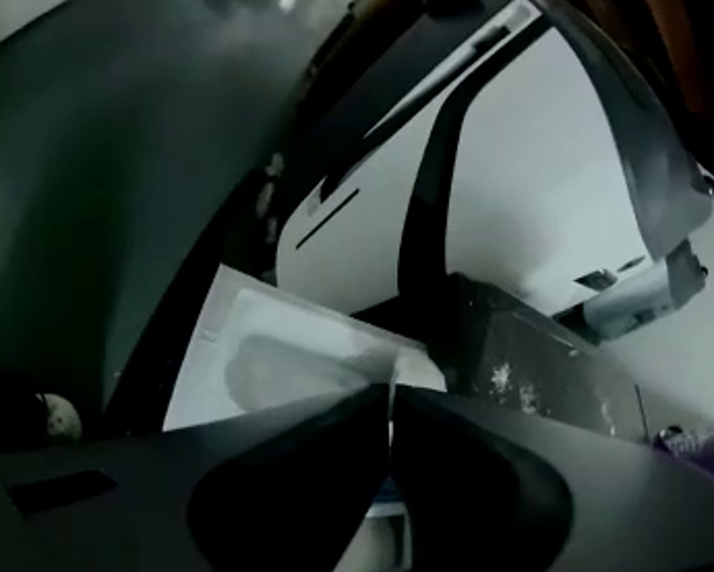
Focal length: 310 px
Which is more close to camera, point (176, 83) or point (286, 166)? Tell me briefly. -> Out of point (176, 83) and point (286, 166), closest to the camera is point (286, 166).
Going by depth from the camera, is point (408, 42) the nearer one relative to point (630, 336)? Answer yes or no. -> yes
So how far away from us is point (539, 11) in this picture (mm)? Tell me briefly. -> Seen from the camera, point (539, 11) lies at a depth of 293 millimeters.
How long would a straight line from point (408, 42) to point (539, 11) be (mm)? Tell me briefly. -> Going straight from point (408, 42) to point (539, 11) covers 312 millimeters.
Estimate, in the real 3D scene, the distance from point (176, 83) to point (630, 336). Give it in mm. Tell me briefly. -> Point (630, 336) lies at a distance from point (176, 83) of about 2219 millimeters.
